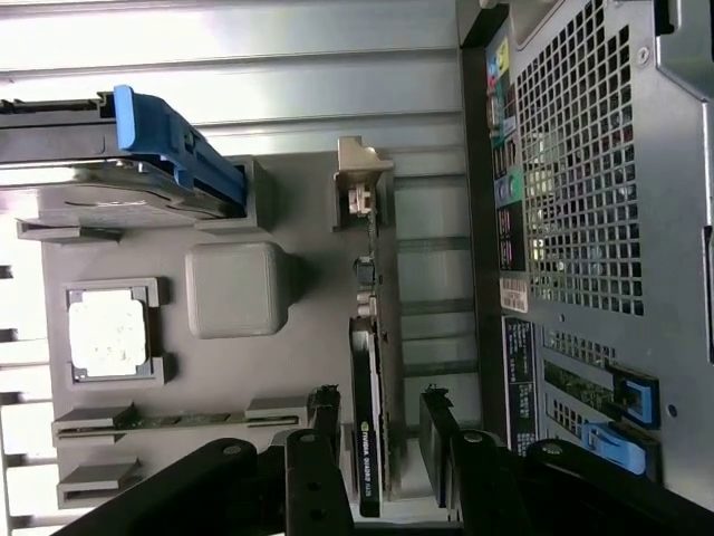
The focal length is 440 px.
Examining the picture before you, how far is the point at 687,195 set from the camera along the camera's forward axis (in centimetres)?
11.7

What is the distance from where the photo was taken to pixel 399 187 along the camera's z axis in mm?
279

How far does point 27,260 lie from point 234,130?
155 mm

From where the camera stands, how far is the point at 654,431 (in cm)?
13.7

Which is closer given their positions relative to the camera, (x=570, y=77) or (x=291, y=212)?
(x=570, y=77)

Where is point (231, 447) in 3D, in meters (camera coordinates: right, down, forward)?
(-0.028, 0.039, 0.099)

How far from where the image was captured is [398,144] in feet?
0.91

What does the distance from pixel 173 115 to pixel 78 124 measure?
25 mm

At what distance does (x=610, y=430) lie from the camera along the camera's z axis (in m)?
0.15

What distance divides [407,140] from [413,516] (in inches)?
9.50

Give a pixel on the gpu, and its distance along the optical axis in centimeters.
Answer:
[368,379], 19.9 centimeters

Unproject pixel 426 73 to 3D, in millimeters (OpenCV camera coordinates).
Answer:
(45, -126, 276)

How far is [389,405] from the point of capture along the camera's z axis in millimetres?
275

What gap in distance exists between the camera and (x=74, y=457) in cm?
27.1

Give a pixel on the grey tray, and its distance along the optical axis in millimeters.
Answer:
[301,223], 272 millimeters

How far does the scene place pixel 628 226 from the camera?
0.14 metres

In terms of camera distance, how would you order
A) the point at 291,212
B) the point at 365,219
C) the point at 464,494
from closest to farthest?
the point at 464,494
the point at 365,219
the point at 291,212

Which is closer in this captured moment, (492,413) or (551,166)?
(551,166)

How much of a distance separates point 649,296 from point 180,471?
0.14 metres
